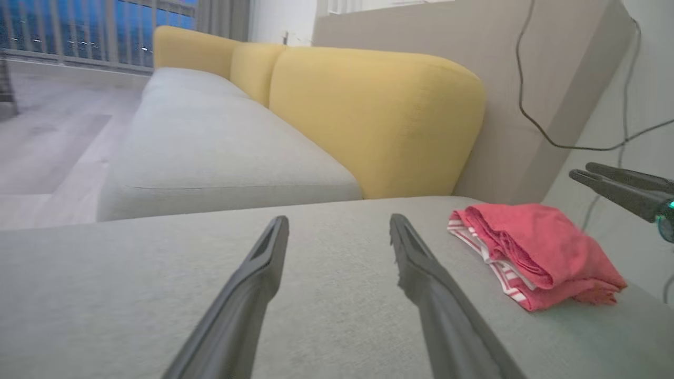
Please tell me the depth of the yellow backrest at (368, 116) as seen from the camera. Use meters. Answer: I'd estimate 0.718 meters.
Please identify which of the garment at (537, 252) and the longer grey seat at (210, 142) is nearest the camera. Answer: Going with the garment.
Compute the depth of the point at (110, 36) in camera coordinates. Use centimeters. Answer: That's 241.4 centimeters.
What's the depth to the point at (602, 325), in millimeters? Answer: Somewhere near 303 millimeters.
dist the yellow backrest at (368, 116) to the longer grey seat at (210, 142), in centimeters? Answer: Straight line: 41.6 centimeters.
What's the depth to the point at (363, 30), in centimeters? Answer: Estimated at 122.3 centimeters.
